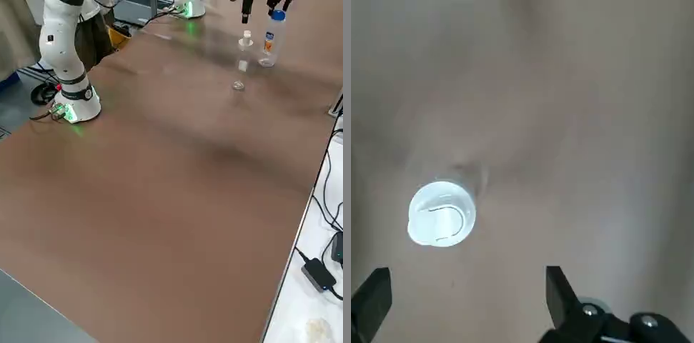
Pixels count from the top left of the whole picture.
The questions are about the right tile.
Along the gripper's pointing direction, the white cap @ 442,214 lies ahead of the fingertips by 6.4 centimetres.
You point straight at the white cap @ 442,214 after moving 2.6 centimetres left and 1.4 centimetres up.
